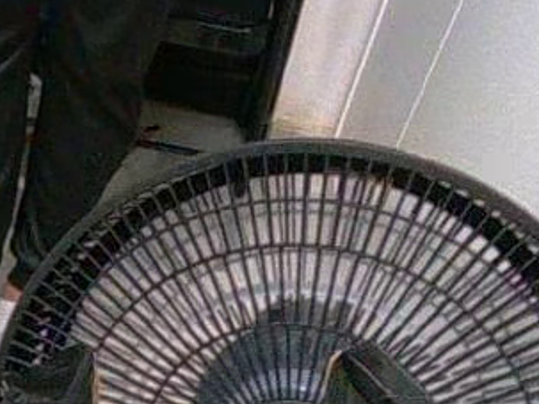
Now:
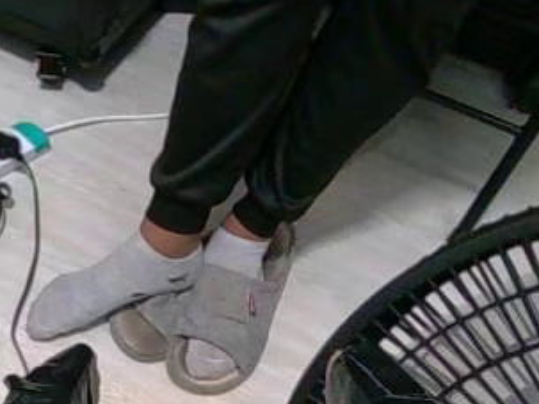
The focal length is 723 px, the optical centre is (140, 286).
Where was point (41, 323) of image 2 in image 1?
out of view
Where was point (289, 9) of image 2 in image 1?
out of view
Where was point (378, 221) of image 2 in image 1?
hidden
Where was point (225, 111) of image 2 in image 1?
out of view
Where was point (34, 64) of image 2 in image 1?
out of view
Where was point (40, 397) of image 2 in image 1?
on the gripper
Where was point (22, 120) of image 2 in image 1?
out of view
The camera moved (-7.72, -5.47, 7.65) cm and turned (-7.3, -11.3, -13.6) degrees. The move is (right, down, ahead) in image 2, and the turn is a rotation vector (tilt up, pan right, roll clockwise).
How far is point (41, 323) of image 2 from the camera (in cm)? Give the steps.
Same point in image 1: out of view, so can't triangulate
Depth ≈ 86.0 cm
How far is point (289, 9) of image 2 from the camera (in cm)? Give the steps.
Same point in image 1: out of view, so can't triangulate
Depth ≈ 64.0 cm
